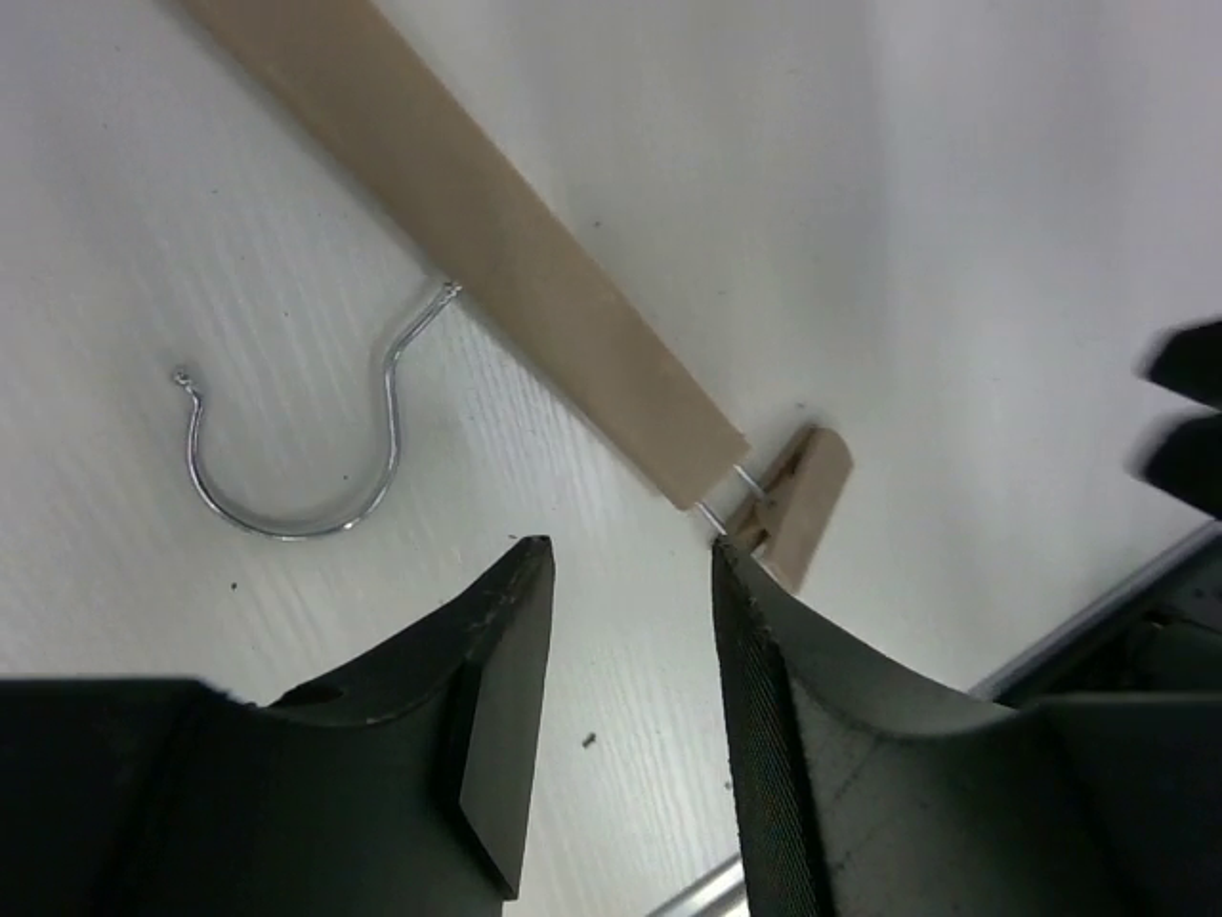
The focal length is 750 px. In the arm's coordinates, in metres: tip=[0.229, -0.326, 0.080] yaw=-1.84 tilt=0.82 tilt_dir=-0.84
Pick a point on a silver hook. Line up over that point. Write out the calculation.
Silver hook: at (214, 497)
Where the gripper would land: (511, 488)
Offset right in the picture ~ -0.072 m
Offset up in the picture ~ 0.007 m
Picture right, in the arm's axes = (cos(yaw), sin(yaw)) = (cos(-1.84), sin(-1.84)) = (-0.266, -0.964)
Picture up, in the arm's axes = (-sin(yaw), cos(yaw)) = (0.964, -0.266)
Move = offset right * picture right + offset up * picture up = -0.072 * (-0.266, -0.964) + 0.007 * (0.964, -0.266) = (0.026, 0.068) m
Target = tip + move = (0.229, -0.326) + (0.026, 0.068) = (0.255, -0.258) m
Distance to move = sqrt(0.026**2 + 0.068**2) = 0.073 m
Already lined up (within 0.02 m)? 0.073 >= 0.02, so no
